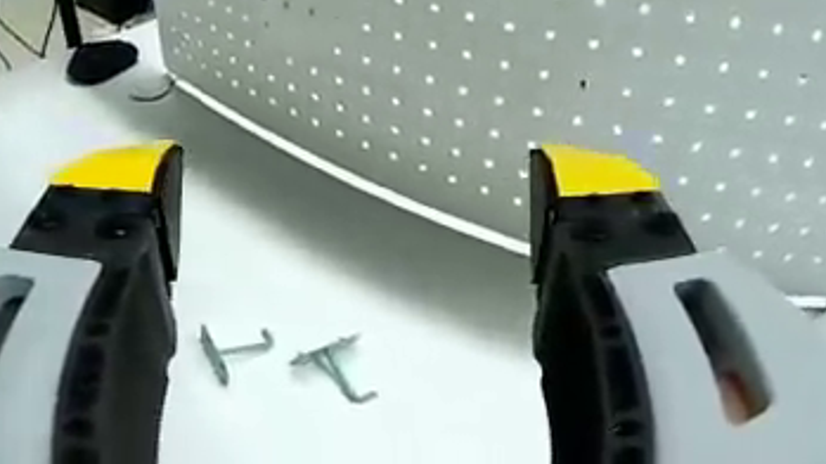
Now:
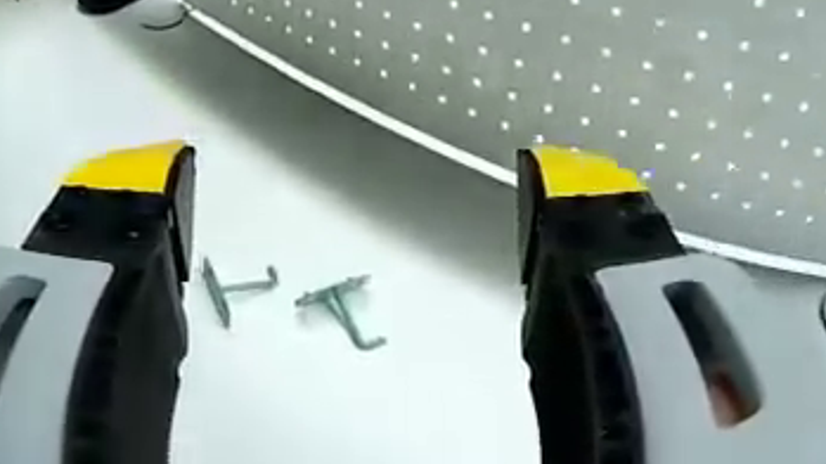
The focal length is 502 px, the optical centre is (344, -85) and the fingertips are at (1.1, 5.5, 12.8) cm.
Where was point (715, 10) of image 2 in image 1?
[693, 38]
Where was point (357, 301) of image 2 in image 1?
[347, 358]
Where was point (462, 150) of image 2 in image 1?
[447, 213]
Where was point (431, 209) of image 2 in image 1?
[419, 270]
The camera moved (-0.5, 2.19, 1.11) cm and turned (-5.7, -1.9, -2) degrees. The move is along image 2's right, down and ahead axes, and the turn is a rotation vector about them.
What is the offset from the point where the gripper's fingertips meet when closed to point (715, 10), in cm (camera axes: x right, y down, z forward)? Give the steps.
In image 1: (693, 38)
Lens distortion: too large to triangulate
Depth ≈ 20.2 cm
Right of the camera ≈ 19.1 cm
Down from the camera ≈ 4.9 cm
From the fingertips = (right, down, depth) - fingertips = (19.1, 4.9, 20.2) - (1.1, 5.5, 12.8) = (18.0, -0.6, 7.4) cm
Is that point where the fingertips would close? no
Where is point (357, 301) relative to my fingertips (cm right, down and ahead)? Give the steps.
In image 1: (347, 358)
Lens distortion: too large to triangulate
Depth ≈ 22.0 cm
Right of the camera ≈ 0.7 cm
Down from the camera ≈ 21.7 cm
From the fingertips = (right, down, depth) - fingertips = (0.7, 21.7, 22.0) - (1.1, 5.5, 12.8) = (-0.4, 16.2, 9.2) cm
Is that point where the fingertips would close? no
